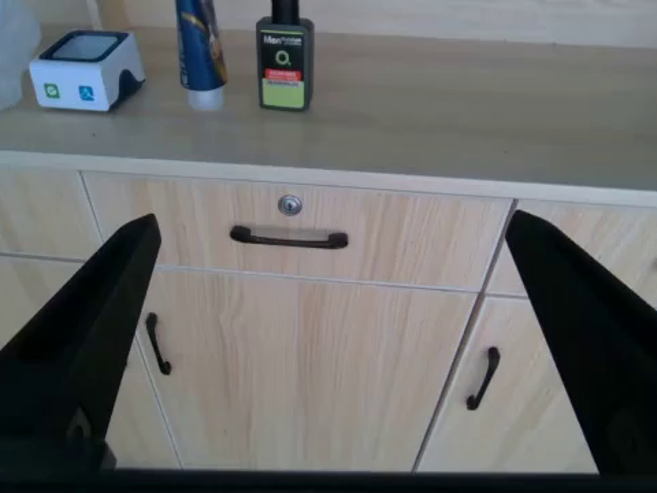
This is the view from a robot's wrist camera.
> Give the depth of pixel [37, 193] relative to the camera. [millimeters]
The camera is 375 millimeters from pixel [37, 193].
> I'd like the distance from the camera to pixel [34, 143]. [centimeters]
Approximately 39.0 centimeters.
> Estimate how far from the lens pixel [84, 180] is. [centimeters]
36.4 centimeters or so.
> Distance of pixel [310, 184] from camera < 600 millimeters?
Yes.
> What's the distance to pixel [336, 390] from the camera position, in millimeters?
Its depth is about 577 millimeters.
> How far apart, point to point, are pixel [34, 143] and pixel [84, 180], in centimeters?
Looks like 7.7 centimeters.
